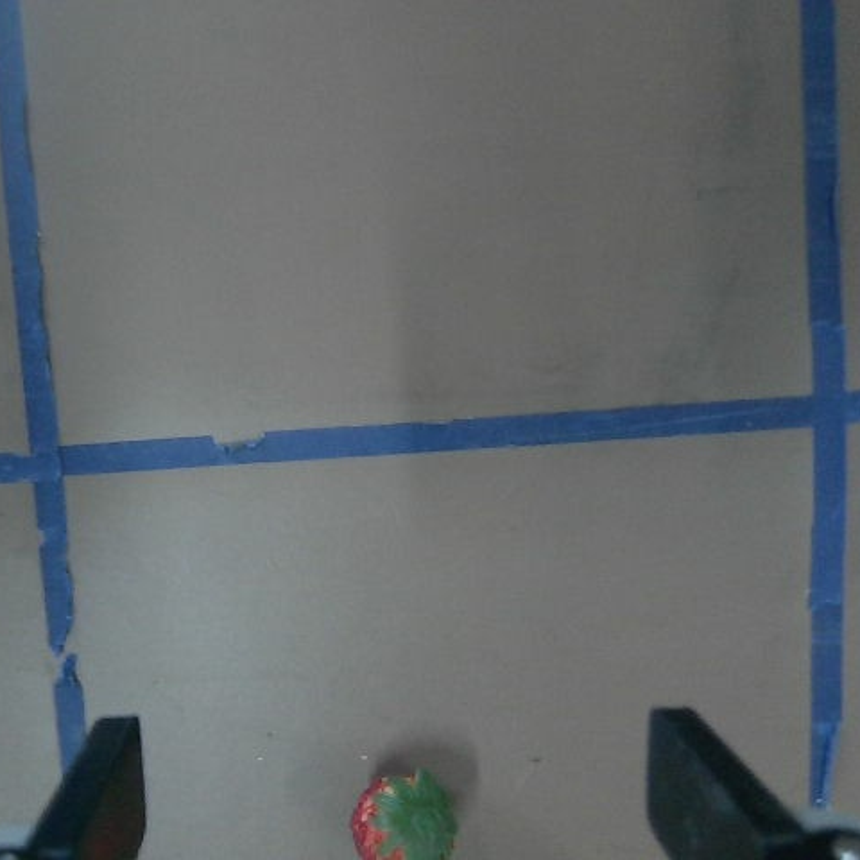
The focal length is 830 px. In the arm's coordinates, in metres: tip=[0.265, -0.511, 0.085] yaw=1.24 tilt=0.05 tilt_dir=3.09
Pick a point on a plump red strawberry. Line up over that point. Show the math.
Plump red strawberry: at (402, 819)
Spot straight below the gripper: (373, 593)
Gap right in the image ≈ 0.006 m
Gap up in the image ≈ -0.063 m
Image right, in the arm's axes = (cos(yaw), sin(yaw)) = (cos(1.24), sin(1.24)) = (0.325, 0.946)
Image up, in the arm's axes = (-sin(yaw), cos(yaw)) = (-0.946, 0.325)
Move = gap right · image right + gap up · image up = 0.006 · (0.325, 0.946) + (-0.063) · (-0.946, 0.325) = (0.062, -0.015) m
Target = tip + move = (0.265, -0.511) + (0.062, -0.015) = (0.327, -0.526) m
Length of the move = √(0.062² + (-0.015)²) = 0.064 m
Lined up already (within 0.02 m)? 0.064 ≥ 0.02, so no
